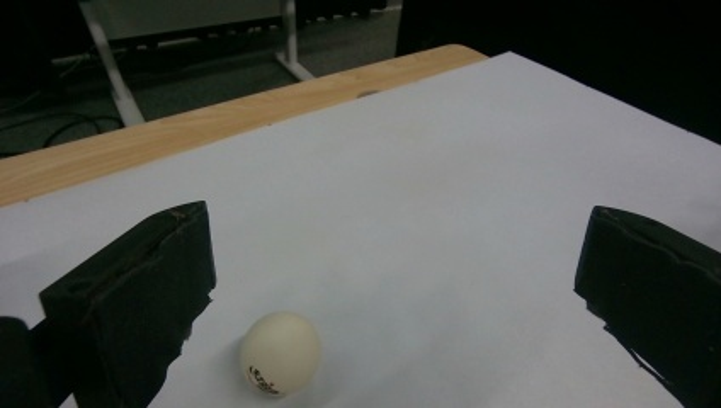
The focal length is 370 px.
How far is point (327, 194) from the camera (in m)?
0.303
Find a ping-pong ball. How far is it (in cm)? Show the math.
Position in the image: (279, 352)
Opposite edges: (245, 336), (315, 371)
Size in pixels = sqrt((315 - 245)^2 + (371 - 336)^2) = 78 px
Real size ≈ 3.8 cm
Distance = focal length * real size / size in pixels = 370 * 3.8 / 78 = 18.0 cm
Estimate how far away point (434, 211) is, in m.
0.299
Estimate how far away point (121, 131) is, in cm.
37.1
